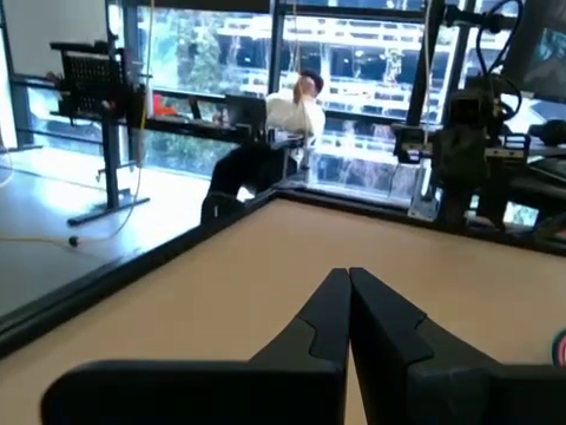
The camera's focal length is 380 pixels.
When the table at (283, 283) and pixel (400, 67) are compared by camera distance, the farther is pixel (400, 67).
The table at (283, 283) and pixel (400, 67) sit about 2.91 m from each other.
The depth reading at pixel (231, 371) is 0.03 m.
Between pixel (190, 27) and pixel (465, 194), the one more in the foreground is pixel (465, 194).
